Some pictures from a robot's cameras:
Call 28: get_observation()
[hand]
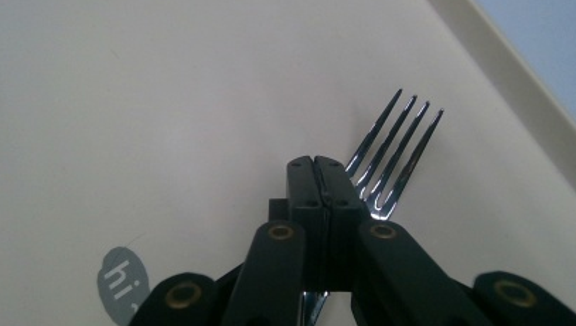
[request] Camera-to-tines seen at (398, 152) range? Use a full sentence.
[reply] The tines seen at (398, 152) have a depth from the camera of 130 mm.
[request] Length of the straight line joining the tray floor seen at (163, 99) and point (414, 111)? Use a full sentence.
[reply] The estimated distance from point (414, 111) to the tray floor seen at (163, 99) is 112 mm.
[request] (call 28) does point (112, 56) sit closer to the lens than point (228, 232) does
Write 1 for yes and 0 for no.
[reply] 0
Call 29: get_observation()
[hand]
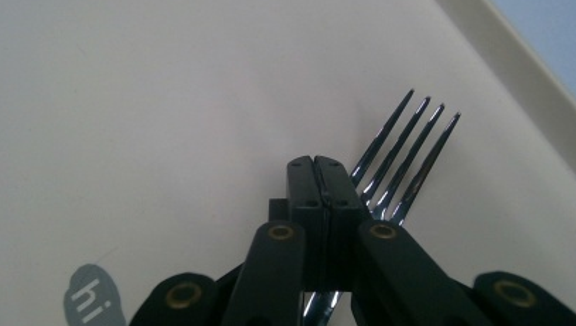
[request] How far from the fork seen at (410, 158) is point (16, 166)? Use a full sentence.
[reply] A straight line from point (16, 166) to the fork seen at (410, 158) would be 153 mm long.
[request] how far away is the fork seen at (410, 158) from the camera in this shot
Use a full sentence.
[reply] The z-distance from the camera to the fork seen at (410, 158) is 118 mm.
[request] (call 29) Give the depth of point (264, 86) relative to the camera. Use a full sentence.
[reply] Measured from the camera, point (264, 86) is 128 mm away.
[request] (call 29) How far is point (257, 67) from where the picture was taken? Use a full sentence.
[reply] Along the camera's viewing axis, point (257, 67) is 130 mm out.
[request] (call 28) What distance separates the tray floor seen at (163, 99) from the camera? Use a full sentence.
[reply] The camera is separated from the tray floor seen at (163, 99) by 139 mm.
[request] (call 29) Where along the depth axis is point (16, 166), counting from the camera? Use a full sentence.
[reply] The depth of point (16, 166) is 119 mm.
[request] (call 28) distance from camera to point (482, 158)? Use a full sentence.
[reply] Looking through the camera, point (482, 158) is about 130 mm away.
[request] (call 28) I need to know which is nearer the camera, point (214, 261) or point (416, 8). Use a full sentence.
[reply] Looking at point (214, 261) and point (416, 8), what sits nearer the lens is point (214, 261).
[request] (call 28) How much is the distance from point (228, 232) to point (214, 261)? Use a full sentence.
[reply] A straight line from point (228, 232) to point (214, 261) would be 12 mm long.
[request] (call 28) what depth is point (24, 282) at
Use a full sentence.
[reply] The camera is separated from point (24, 282) by 117 mm.
